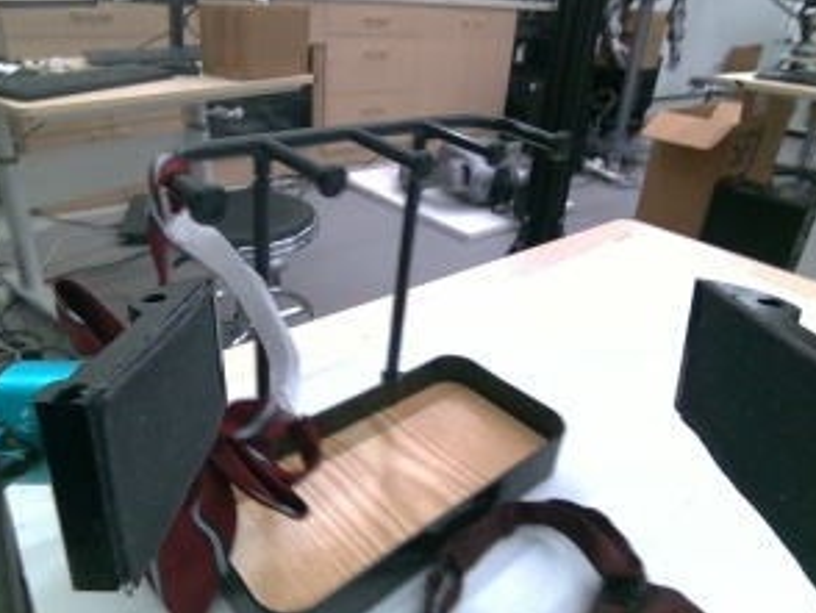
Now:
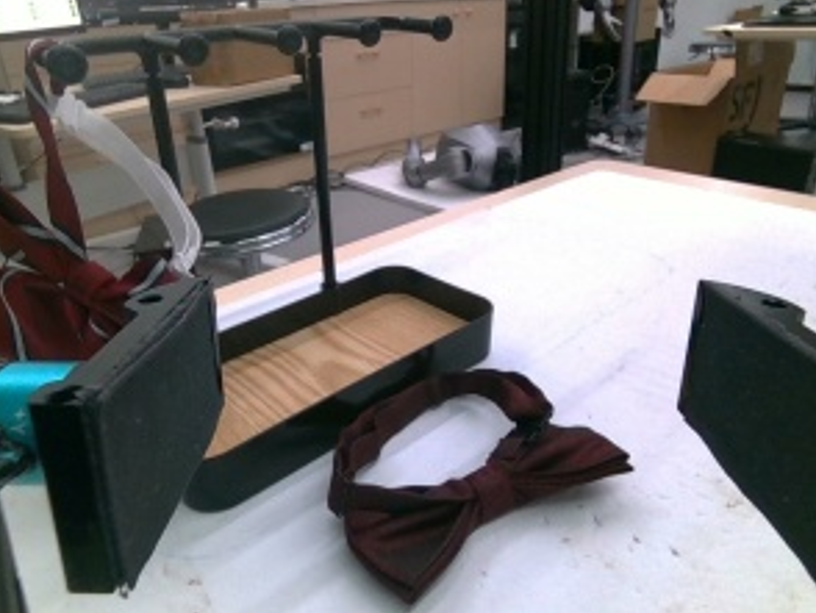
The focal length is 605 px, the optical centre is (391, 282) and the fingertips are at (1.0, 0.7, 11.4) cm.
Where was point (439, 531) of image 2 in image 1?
out of view
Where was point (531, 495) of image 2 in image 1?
out of view
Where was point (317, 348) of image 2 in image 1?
[379, 448]
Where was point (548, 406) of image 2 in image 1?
[637, 561]
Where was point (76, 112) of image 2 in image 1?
[185, 229]
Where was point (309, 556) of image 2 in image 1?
out of view
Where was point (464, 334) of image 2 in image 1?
[540, 457]
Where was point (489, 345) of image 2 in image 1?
[557, 462]
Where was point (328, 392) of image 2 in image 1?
[407, 520]
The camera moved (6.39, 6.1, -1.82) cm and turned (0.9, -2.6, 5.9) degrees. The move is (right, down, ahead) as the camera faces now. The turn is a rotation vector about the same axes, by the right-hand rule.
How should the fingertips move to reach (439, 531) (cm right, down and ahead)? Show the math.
In image 1: out of view, so can't triangulate
Depth ~ 23.3 cm
Right of the camera = (x - centre x) * depth / focal length = (439 - 391) * 23.3 / 605 = 1.8 cm
Down from the camera = (y - centre y) * depth / focal length = (531 - 282) * 23.3 / 605 = 9.6 cm
From the fingertips = (right, down, depth) - fingertips = (1.8, 9.6, 23.3) - (1.0, 0.7, 11.4) = (0.8, 8.9, 11.9) cm
Between the fingers? no
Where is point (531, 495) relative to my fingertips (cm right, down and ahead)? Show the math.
In image 1: out of view, so can't triangulate
Depth ~ 25.0 cm
Right of the camera = (x - centre x) * depth / focal length = (531 - 391) * 25.0 / 605 = 5.8 cm
Down from the camera = (y - centre y) * depth / focal length = (495 - 282) * 25.0 / 605 = 8.8 cm
From the fingertips = (right, down, depth) - fingertips = (5.8, 8.8, 25.0) - (1.0, 0.7, 11.4) = (4.8, 8.1, 13.6) cm
Between the fingers? no
